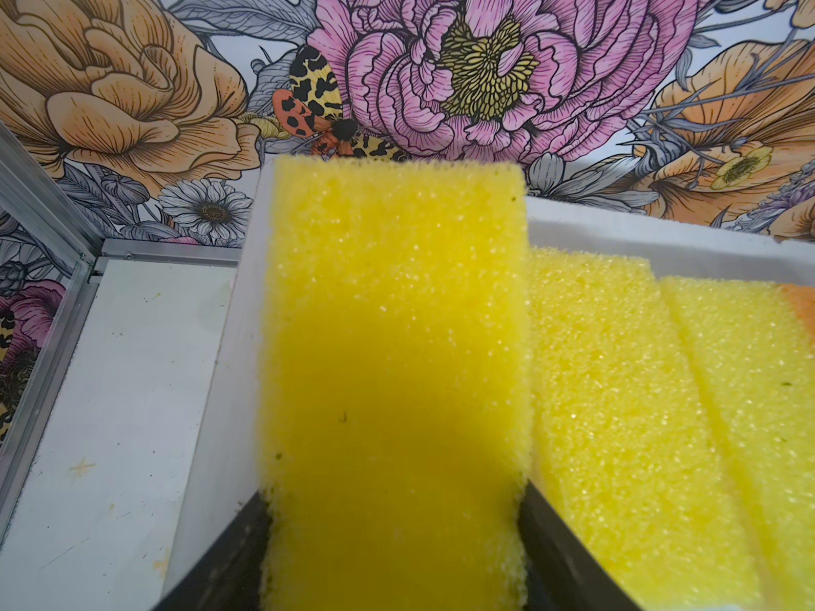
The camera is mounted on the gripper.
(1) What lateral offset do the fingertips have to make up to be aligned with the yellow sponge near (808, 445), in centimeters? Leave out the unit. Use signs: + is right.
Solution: 15
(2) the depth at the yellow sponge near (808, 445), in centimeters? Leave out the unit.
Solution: 13
